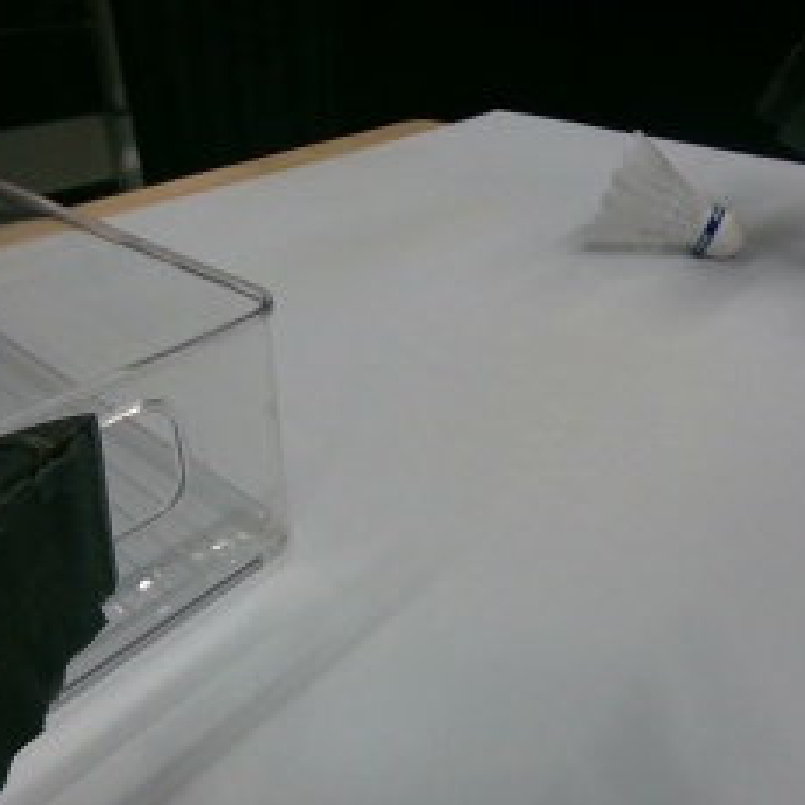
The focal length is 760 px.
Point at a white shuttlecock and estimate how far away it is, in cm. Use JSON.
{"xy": [656, 215], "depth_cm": 41.4}
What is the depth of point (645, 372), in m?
0.315
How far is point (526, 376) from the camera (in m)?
0.310
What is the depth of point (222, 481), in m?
0.192
